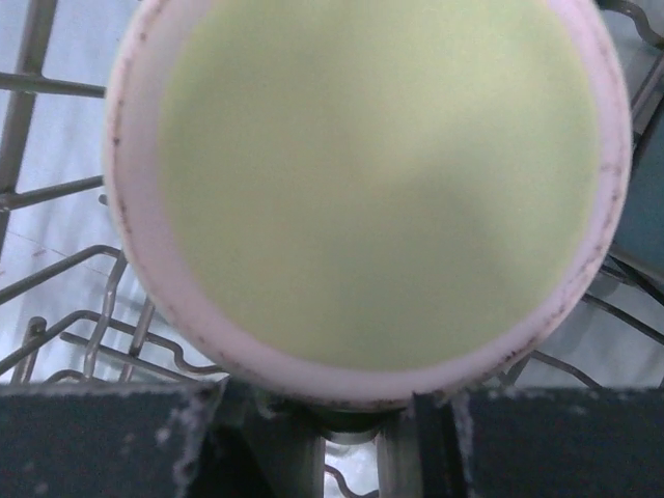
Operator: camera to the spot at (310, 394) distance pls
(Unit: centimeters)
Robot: 6.7 cm.
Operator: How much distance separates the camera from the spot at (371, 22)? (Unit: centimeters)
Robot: 6.7 cm.
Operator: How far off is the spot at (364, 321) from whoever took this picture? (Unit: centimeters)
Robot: 6.8 cm.
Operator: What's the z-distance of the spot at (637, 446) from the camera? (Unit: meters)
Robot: 0.030 m.
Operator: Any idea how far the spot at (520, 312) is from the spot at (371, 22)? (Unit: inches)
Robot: 2.0 in.
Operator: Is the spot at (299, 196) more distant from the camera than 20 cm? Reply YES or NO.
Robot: NO.
